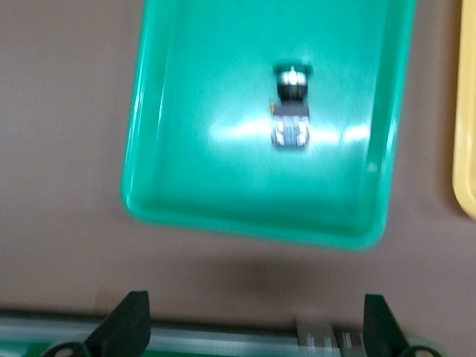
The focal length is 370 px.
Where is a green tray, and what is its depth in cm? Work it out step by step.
Location: (187, 83)
Endpoints: (137, 63), (400, 97)
Span in pixels = √((400 − 137)² + (97 − 63)²) = 265 px
True span ≈ 25.1 cm
Distance = focal length × true span ÷ span in pixels = 370 × 25.1 ÷ 265 = 35.0 cm
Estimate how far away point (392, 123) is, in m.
0.346
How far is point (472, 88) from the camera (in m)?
0.350
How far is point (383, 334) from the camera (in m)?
0.118
